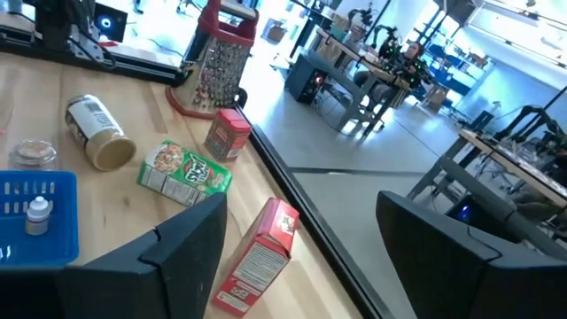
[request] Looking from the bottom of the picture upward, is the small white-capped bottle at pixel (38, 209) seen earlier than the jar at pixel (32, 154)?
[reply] Yes
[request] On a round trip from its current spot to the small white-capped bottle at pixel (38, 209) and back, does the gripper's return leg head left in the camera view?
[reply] No
